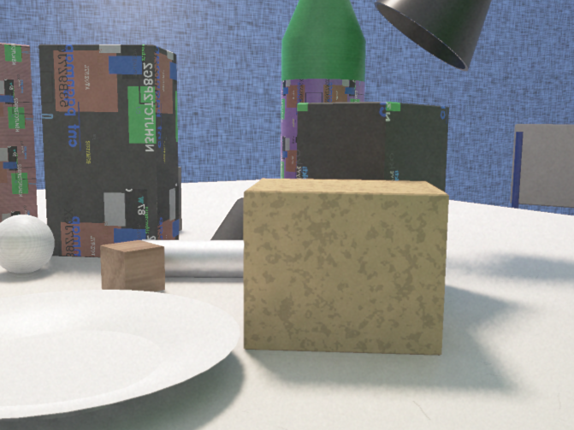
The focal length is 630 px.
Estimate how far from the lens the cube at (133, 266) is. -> approx. 40.3 centimeters
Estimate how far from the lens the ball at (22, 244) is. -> approx. 44.4 centimeters
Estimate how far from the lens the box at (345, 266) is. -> approx. 29.9 centimeters
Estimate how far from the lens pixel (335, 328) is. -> approx. 30.4 centimeters
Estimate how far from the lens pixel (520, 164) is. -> approx. 247.3 centimeters
